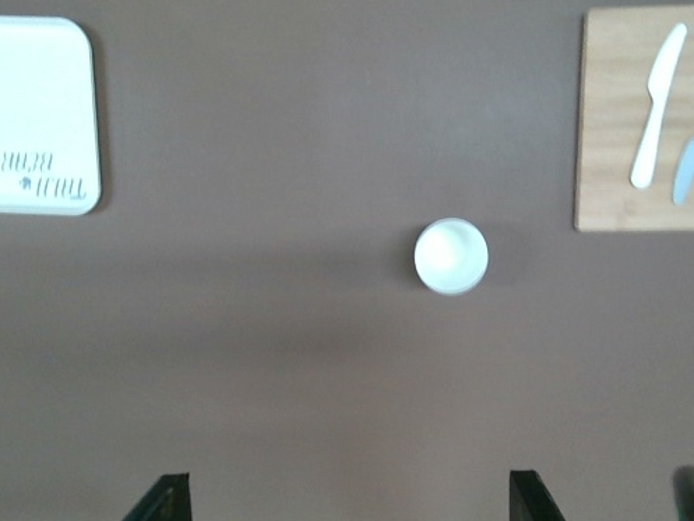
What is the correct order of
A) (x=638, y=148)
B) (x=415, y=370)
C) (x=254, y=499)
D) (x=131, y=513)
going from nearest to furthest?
1. (x=131, y=513)
2. (x=638, y=148)
3. (x=415, y=370)
4. (x=254, y=499)

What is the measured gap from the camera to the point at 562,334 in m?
0.64

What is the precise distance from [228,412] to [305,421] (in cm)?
10.1

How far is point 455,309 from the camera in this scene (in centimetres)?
64.8

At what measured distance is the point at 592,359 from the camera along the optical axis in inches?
25.07

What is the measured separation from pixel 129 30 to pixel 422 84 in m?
0.34

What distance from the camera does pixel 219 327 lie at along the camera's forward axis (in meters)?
0.69

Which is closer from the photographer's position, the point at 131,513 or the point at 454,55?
the point at 131,513

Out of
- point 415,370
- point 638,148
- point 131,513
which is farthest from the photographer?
point 415,370

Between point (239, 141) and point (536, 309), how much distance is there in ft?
1.33

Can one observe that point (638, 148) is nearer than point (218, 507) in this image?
Yes

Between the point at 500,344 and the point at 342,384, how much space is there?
203 millimetres

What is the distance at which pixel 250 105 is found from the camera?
639 millimetres

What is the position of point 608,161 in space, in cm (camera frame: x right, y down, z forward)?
(29.1, -11.1, 58.7)

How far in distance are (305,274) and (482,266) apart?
0.707 feet

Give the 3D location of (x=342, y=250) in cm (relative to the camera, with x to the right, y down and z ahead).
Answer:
(-0.4, -1.1, 65.4)

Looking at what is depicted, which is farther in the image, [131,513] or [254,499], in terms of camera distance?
[254,499]

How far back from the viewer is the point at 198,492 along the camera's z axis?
0.73m

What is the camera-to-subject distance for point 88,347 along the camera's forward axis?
2.338ft

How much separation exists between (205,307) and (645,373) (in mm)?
550

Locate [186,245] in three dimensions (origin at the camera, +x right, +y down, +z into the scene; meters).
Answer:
(-0.195, -0.018, 0.675)

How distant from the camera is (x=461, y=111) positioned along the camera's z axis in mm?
612

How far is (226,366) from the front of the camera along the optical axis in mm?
695
